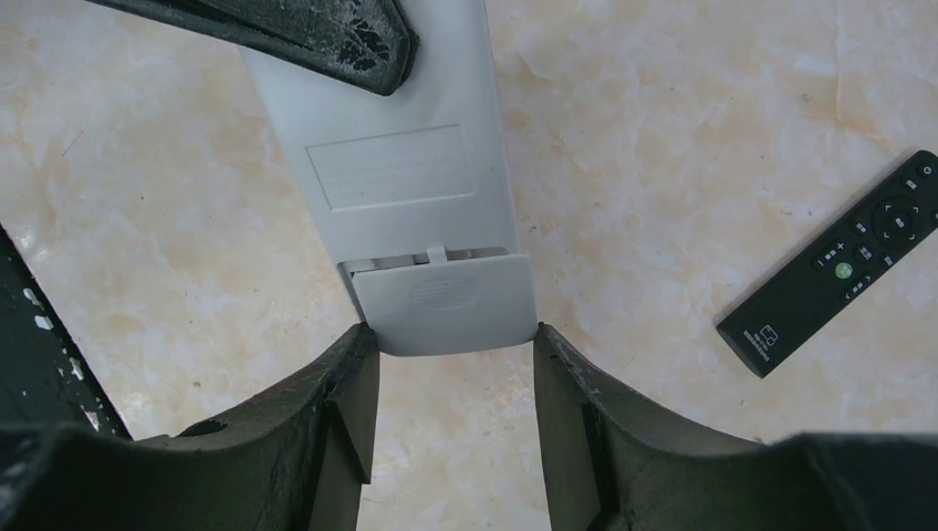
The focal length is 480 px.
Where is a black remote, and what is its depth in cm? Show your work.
Location: (881, 229)
Opposite edges: (819, 235), (866, 289)
Apparent span = √((866 - 819)² + (289 - 235)²) = 72 px
Physical span ≈ 3.8 cm
Distance from the camera = focal length · physical span / apparent span = 480 · 3.8 / 72 = 25.3 cm
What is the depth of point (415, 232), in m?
0.121
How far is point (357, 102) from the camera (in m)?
0.101
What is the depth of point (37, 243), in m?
0.272
